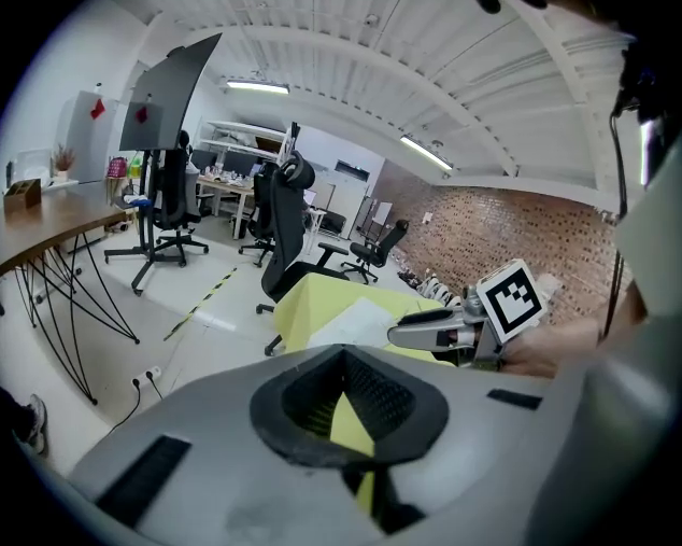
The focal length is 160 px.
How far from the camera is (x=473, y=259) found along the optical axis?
2.35 m

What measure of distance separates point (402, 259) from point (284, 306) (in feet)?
13.54

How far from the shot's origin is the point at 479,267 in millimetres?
2223

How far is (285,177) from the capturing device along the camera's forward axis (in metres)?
0.65

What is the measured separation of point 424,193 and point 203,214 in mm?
4974

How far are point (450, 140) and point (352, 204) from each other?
2.87 metres

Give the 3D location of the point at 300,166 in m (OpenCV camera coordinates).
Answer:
(-0.178, -0.466, 0.618)

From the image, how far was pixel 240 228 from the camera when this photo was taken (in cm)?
219.1

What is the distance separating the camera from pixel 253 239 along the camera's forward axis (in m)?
2.34

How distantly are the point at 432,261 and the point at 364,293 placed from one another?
3.41 m

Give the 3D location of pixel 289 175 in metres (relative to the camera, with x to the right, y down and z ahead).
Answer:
(-0.241, -0.458, 0.668)

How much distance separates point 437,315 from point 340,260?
9.033 ft

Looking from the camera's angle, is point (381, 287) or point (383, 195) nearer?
point (381, 287)

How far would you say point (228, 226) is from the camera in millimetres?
2410

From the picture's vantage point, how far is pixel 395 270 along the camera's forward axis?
3780 mm

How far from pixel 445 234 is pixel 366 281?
222.5cm

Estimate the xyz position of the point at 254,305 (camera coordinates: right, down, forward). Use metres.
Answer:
(-0.721, 0.275, 1.255)

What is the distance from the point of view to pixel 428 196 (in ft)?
12.64

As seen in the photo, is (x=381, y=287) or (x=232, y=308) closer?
(x=232, y=308)

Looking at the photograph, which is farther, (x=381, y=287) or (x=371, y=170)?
(x=371, y=170)

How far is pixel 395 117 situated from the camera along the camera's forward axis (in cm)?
217.3

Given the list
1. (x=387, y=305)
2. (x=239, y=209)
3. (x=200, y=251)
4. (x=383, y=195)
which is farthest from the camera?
(x=383, y=195)

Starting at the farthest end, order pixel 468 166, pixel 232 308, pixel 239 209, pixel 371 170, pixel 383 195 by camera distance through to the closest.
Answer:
1. pixel 383 195
2. pixel 371 170
3. pixel 468 166
4. pixel 239 209
5. pixel 232 308
